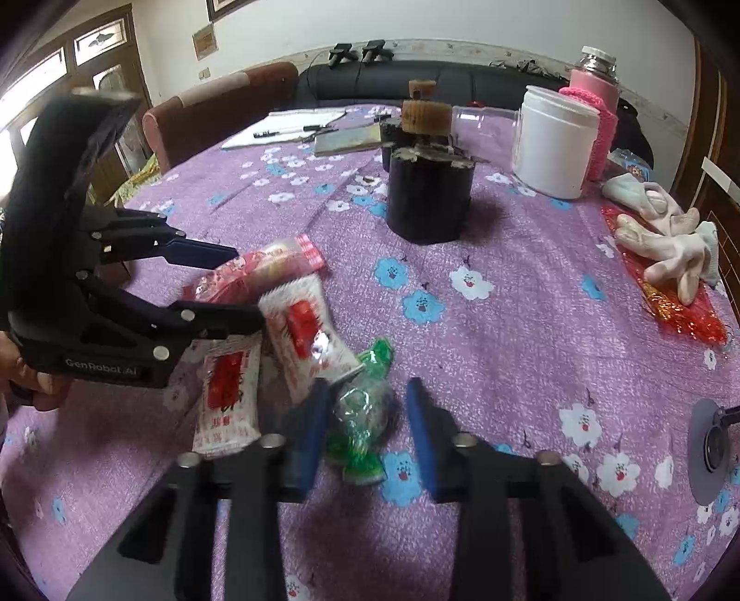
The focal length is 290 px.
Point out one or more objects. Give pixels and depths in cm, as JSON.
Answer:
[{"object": "pink packet", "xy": [273, 263], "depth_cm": 16.6}, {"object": "green wrapped candy", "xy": [361, 416], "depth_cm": 11.4}]

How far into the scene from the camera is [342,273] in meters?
0.177

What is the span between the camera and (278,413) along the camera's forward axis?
125 mm

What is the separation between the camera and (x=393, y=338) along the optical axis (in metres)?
0.146

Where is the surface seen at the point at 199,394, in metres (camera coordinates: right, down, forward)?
(-0.095, 0.046, 0.134)

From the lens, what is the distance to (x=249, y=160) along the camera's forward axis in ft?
1.136

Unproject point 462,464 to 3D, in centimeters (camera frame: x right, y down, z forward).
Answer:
(2.7, 4.4, 6.9)

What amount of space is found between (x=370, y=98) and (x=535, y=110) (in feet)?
4.081

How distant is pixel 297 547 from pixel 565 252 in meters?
0.225

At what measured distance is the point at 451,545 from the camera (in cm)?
8.2

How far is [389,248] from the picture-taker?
0.185 metres

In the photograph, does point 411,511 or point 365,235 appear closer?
point 411,511

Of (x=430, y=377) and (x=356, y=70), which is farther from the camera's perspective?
(x=356, y=70)

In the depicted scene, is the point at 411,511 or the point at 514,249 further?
the point at 514,249

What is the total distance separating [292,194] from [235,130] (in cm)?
140.0

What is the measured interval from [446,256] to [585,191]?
23.0cm

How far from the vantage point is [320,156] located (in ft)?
1.040

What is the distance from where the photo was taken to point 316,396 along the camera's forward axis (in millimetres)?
106
